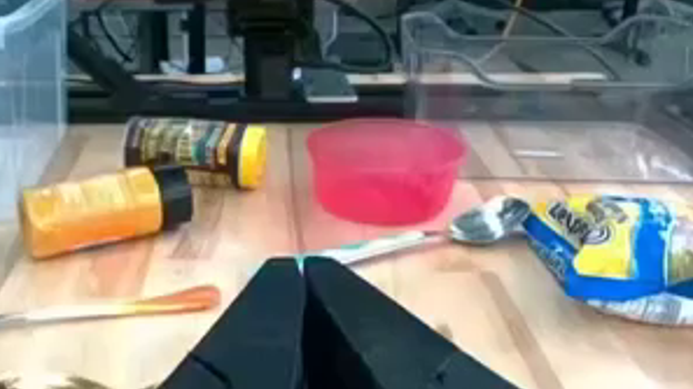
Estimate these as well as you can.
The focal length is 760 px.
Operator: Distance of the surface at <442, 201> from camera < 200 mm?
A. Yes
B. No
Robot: B.
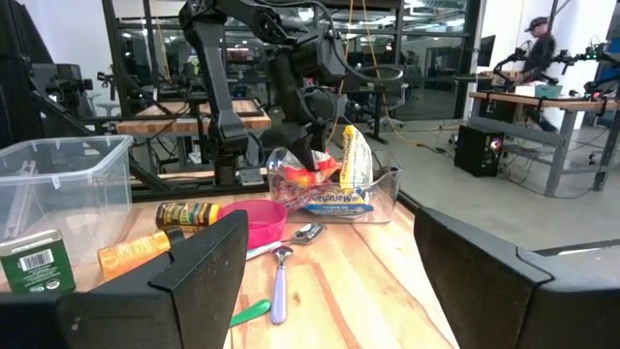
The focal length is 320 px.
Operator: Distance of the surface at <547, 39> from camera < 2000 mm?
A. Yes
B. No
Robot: B.
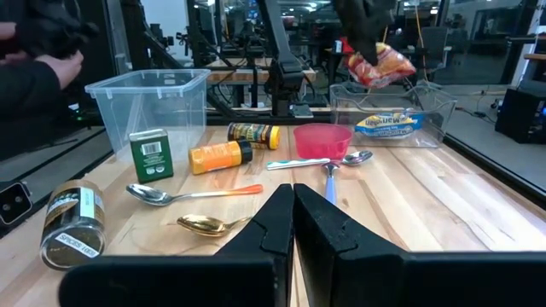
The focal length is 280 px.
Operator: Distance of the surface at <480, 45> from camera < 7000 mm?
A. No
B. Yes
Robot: B.
